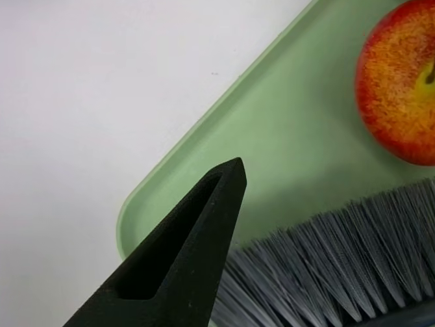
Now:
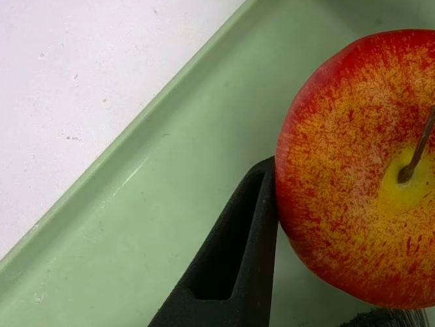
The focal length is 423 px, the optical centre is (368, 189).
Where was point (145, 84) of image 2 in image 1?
[263, 37]
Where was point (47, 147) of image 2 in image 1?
[201, 77]
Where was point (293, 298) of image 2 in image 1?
[354, 177]
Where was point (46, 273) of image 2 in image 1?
[199, 156]
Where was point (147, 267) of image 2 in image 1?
[261, 154]
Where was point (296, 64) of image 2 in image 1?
[360, 23]
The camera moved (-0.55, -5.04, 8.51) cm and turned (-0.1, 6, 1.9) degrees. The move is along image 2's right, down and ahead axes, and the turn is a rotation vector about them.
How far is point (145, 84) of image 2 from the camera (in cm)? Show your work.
Match in image 1: (263, 37)
Lens distortion: small
Without the rotation = (263, 37) rotated by (0.1, -6, -1.9) degrees = (209, 36)
Shift in x = 209 - 145 = 64 px
Pixels from centre = 209 - 368 = -159 px
Depth = (focal length * move right - pixels from centre * move ahead) / shift = (423 * (-0.55) - (-159) * 8.51) / 64 = (-232.65 - (-1353.09)) / 64 = 1120.44 / 64 = 17.5 cm
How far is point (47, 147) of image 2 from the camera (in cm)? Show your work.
Match in image 1: (201, 77)
Lens distortion: small
Without the rotation = (201, 77) rotated by (0.1, -6, -1.9) degrees = (143, 77)
Shift in x = 143 - 47 = 96 px
Pixels from centre = 143 - 368 = -225 px
Depth = (focal length * move right - pixels from centre * move ahead) / shift = (423 * (-0.55) - (-225) * 8.51) / 96 = (-232.65 - (-1914.75)) / 96 = 1682.1 / 96 = 17.5 cm
